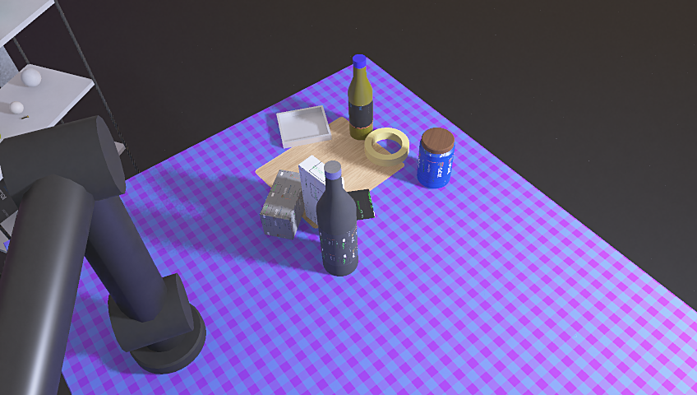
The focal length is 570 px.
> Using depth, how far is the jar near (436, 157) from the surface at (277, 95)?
163 centimeters.
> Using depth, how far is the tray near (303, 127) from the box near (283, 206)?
32 centimeters.
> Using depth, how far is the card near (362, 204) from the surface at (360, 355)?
36 centimeters.
